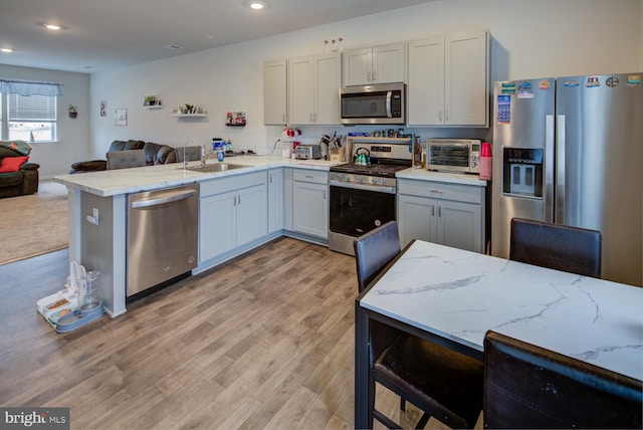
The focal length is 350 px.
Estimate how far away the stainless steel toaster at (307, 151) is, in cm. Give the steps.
Opposite edges: (293, 152), (320, 152)
True size ≈ 33.9 cm
Size in the image = 320 − 293 = 27 px
Depth = focal length × true size ÷ size in the image = 350 × 33.9 ÷ 27 = 439.4 cm
